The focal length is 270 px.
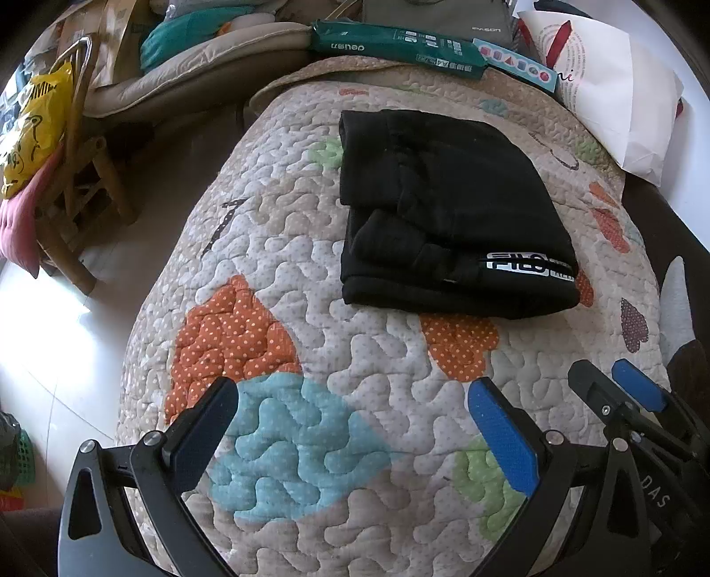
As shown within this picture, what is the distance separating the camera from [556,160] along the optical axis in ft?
1.039

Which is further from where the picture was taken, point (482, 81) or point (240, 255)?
point (482, 81)

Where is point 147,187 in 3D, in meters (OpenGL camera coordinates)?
(-0.692, 0.372, -0.668)

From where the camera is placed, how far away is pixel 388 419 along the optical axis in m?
0.133

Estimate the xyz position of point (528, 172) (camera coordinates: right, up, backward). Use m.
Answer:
(0.144, 0.104, -0.174)

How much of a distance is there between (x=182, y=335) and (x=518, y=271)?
0.210m

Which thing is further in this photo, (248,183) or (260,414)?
(248,183)

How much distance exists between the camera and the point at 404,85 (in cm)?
37.5

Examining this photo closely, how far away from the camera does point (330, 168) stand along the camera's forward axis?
22.0cm

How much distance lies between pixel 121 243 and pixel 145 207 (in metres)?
0.143

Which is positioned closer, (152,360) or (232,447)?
(232,447)

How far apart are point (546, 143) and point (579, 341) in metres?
0.385

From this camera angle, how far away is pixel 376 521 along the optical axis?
104 millimetres

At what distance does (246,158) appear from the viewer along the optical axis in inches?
9.47

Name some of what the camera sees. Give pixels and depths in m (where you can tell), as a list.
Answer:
- floor (58, 337)
- pants (448, 213): 0.145 m
- quilt (275, 248): 0.176 m

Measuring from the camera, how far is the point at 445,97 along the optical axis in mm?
375

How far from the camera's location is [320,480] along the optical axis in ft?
0.369

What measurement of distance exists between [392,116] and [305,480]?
24.5 cm
